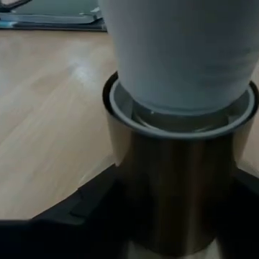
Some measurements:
Operator: distance camera the bulb at (194, 50)
Use mm.
Robot: 48 mm.
